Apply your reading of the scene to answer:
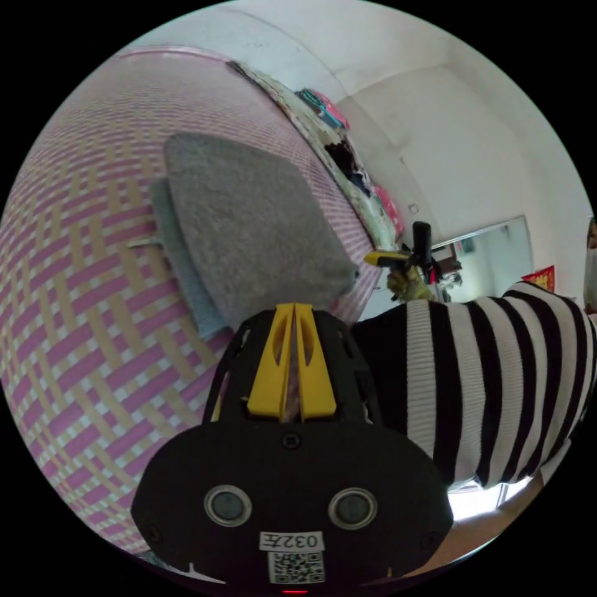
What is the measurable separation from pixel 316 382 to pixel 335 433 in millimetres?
26

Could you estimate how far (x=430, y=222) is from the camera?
67.52 inches

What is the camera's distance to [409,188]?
1666 mm

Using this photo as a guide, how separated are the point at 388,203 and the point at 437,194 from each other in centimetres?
72.1

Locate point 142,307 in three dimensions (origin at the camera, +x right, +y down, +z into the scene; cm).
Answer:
(-17.6, 0.3, 14.8)

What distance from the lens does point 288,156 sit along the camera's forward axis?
49.1cm

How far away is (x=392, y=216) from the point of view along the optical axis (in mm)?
1731

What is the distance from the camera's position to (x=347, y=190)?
2.592ft

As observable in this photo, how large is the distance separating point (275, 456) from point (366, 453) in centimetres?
2.9

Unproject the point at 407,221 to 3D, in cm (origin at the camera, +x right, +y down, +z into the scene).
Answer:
(143.7, -111.3, 191.2)

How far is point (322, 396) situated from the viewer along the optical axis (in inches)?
2.62

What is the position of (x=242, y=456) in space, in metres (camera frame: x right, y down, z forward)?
(-0.018, 0.047, 0.040)

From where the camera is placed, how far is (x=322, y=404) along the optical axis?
0.208 feet

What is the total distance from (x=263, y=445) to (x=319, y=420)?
0.082 ft

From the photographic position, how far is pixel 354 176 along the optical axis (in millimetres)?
840

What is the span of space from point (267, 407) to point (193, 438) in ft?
0.100

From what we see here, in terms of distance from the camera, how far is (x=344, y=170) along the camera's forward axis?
810mm

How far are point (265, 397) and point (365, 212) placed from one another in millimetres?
984
